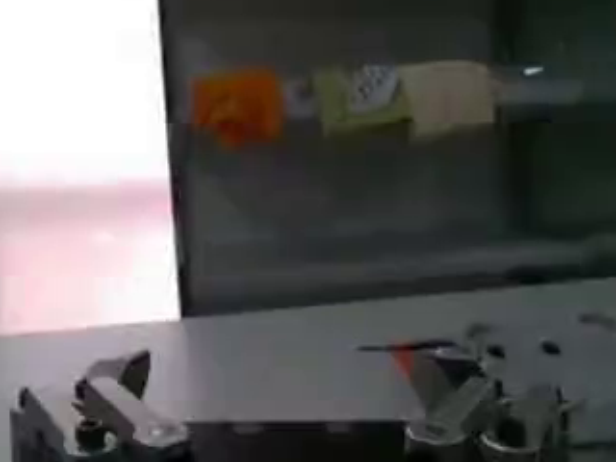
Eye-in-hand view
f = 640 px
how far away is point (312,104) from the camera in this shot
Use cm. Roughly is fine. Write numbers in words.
one hundred thirty-four centimetres
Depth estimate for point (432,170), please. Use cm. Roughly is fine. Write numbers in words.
one hundred seventy-eight centimetres
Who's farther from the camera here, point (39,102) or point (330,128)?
point (39,102)
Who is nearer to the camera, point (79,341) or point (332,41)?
point (79,341)
